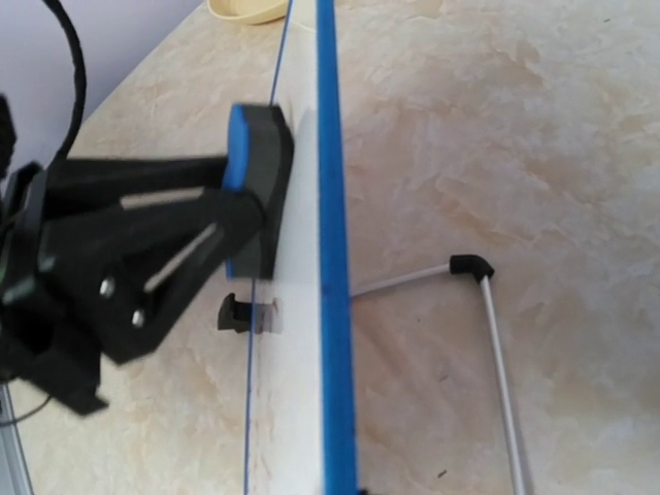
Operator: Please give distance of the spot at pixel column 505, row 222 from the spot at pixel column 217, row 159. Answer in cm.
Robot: Around 16.9 cm.
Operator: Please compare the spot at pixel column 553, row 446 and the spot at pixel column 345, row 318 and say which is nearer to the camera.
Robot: The spot at pixel column 345, row 318.
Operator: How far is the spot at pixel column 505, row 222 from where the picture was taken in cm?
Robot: Around 29.1 cm.
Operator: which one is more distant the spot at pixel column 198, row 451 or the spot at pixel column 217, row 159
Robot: The spot at pixel column 198, row 451.
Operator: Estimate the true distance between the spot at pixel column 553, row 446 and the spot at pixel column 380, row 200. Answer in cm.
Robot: Around 18.4 cm.
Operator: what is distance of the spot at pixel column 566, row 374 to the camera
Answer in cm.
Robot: Around 23.7 cm.
